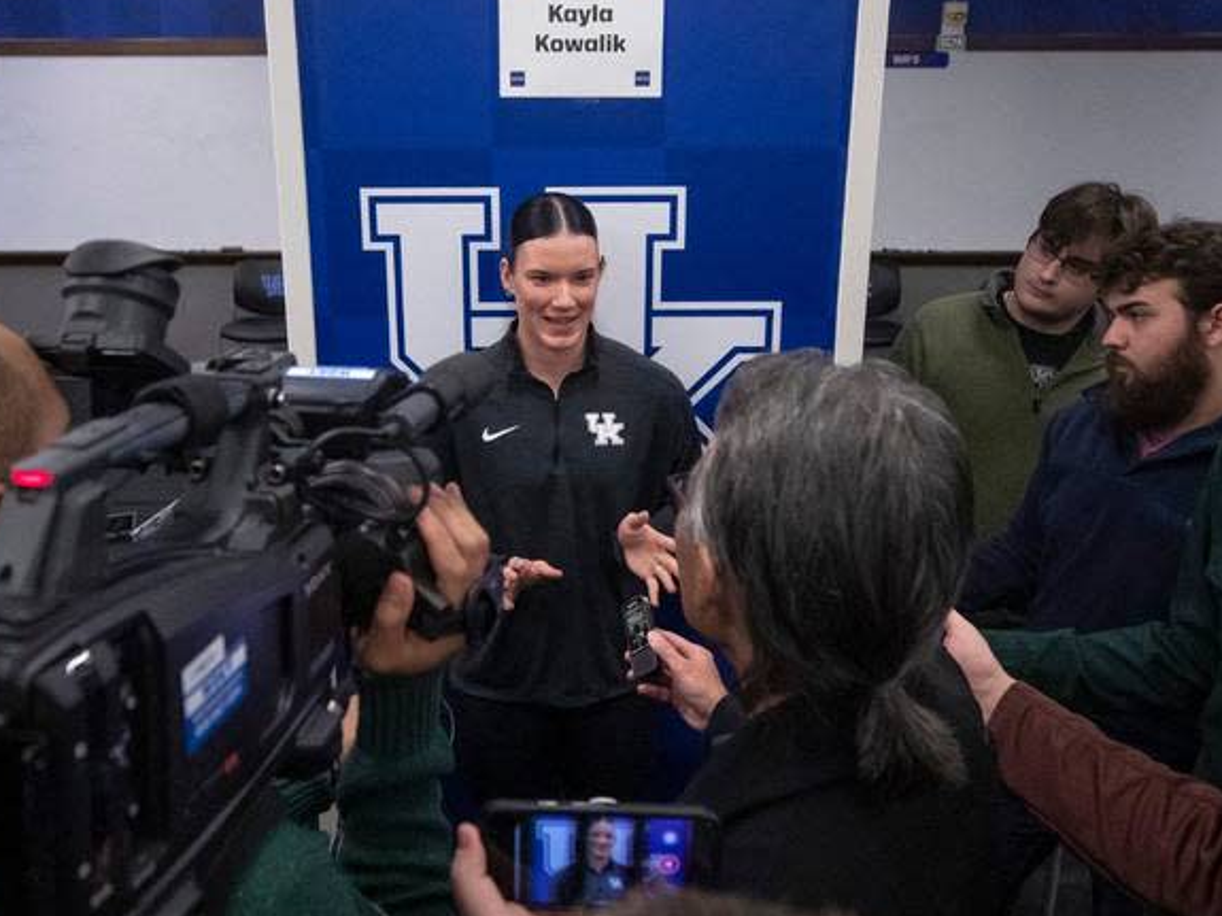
Prompt: the depth at point column 564, row 849 (m)? No need to be exact.
Response: I'd say 0.9 m.

Prompt: What's the z-distance of the man with beard seen at column 1123, row 540 from the camera (m)? No need to be exact.
Response: Its depth is about 1.7 m.

Prompt: Tell me if point column 360, row 296 is beyond 0.81 m from the camera. Write 1 for yes and 0 for no.
Response: 1

